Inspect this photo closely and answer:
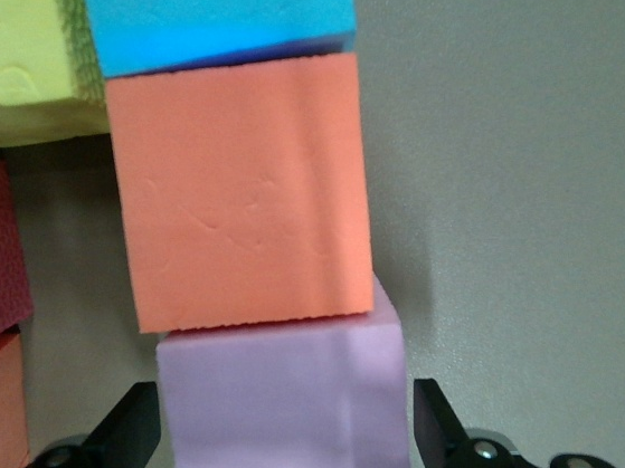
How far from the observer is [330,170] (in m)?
0.103

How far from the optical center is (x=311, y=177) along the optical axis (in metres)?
0.103

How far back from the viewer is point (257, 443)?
11.1cm

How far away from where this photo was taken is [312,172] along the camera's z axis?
4.06 inches

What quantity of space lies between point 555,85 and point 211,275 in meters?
0.141

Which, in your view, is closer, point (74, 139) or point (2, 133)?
point (2, 133)

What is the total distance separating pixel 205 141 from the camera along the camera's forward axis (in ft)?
0.335

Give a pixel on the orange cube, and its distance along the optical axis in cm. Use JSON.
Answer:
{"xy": [240, 188], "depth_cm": 10.4}

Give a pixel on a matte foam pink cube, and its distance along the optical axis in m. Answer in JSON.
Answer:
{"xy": [285, 411], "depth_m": 0.110}

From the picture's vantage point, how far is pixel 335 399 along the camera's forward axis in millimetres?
110

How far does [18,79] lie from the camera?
0.100m

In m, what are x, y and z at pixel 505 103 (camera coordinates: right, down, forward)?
(0.072, -0.048, 0.158)

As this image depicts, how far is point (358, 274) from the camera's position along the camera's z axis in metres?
0.107

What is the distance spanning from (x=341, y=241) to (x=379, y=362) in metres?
0.032

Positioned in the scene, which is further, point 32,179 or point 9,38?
point 32,179

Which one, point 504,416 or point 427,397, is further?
point 504,416

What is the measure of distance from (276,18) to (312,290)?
6.5 cm

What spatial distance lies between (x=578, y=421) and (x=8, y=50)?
0.228 m

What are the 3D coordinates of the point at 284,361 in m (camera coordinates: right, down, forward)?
(-0.007, 0.032, 0.109)
